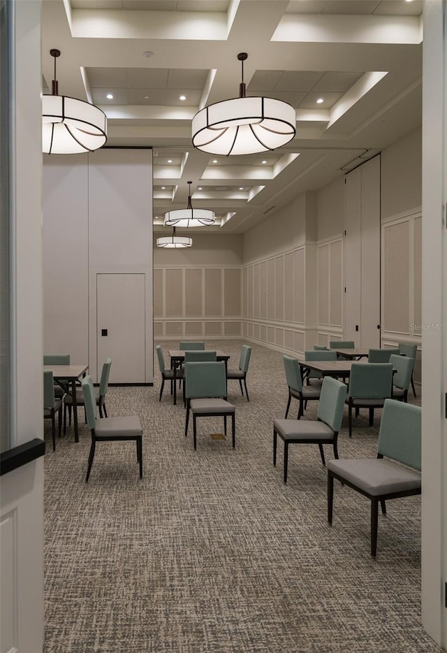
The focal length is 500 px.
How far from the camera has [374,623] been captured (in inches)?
102

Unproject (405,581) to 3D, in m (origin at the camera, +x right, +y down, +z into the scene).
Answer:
(1.09, 1.52, 2.99)

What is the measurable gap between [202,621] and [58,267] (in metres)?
8.74

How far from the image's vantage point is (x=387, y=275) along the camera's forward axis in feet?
35.3

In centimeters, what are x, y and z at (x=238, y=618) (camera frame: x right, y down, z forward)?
(8, 153, 263)

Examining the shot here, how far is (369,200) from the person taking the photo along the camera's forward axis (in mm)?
11406

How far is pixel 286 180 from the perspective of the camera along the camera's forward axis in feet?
44.3

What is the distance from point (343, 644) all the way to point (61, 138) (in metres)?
7.11

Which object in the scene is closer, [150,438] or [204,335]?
[150,438]

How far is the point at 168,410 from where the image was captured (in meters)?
7.92

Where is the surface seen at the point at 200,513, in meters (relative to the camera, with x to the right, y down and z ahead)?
(-0.19, 1.49, 4.00)

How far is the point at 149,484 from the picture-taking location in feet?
15.3

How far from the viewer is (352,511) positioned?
13.2ft

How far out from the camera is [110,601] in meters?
2.78

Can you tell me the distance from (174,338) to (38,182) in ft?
65.8

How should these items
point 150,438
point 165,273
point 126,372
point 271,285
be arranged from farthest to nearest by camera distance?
1. point 165,273
2. point 271,285
3. point 126,372
4. point 150,438

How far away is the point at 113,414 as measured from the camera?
24.9 feet

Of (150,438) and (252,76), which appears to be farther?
(252,76)

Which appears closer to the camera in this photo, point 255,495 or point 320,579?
point 320,579

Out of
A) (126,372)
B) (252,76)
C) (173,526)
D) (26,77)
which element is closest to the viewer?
(26,77)

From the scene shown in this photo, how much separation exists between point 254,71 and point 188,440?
551cm

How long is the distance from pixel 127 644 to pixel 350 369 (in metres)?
4.48

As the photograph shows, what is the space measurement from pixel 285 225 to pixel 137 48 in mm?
10298
